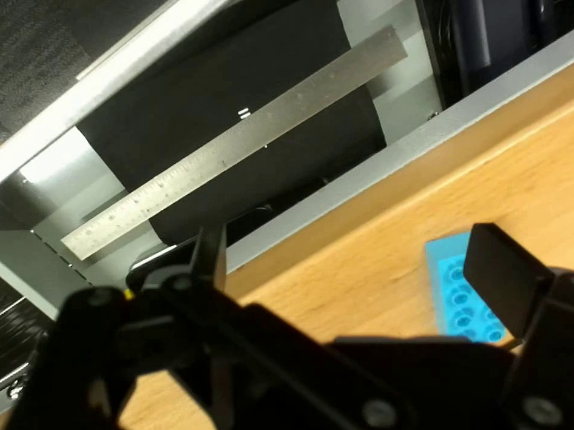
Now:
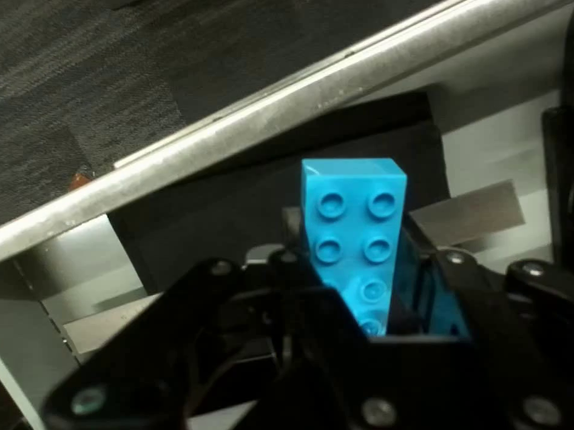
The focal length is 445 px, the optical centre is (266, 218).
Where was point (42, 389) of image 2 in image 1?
[58, 296]
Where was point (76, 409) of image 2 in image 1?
on the gripper
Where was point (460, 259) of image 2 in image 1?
on the gripper
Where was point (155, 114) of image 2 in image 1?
[63, 63]
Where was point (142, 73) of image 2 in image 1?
[36, 21]
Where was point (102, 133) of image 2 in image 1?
[12, 94]
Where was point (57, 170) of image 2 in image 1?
out of view
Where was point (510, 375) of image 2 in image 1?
on the gripper
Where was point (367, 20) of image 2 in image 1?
out of view
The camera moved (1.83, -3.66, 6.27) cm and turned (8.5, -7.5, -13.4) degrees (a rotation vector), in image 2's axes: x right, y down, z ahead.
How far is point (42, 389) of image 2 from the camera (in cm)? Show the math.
Same point in image 1: (58, 296)
Lens distortion: small
Without the rotation = (58, 296) rotated by (-8.5, 7.5, 13.4) degrees = (101, 316)
Disparity in y = 316 − 389 = -73 px
Pixels from centre = 316 − 218 = 98 px
Depth = (focal length × move down − pixels from centre × move ahead) ÷ disparity = (445 × (-3.66) − 98 × 6.27) ÷ (-73) = (-1628.7 − 614.46) ÷ (-73) = -2243.16 ÷ (-73) = 30.7 cm
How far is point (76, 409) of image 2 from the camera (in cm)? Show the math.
Same point in image 1: it moves with the camera, so can't triangulate
Depth ≈ 7.3 cm
